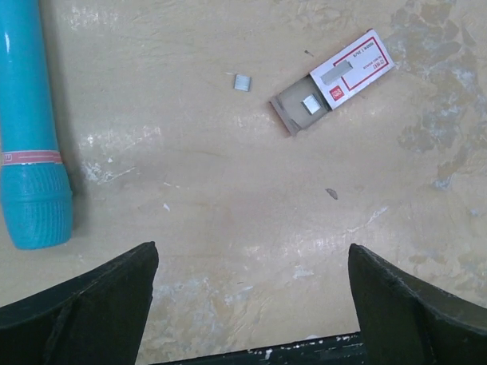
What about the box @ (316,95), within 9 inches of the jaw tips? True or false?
true
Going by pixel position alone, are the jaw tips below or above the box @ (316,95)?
below
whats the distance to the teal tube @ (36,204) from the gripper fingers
approximately 17.9 centimeters
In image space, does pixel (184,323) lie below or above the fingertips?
below
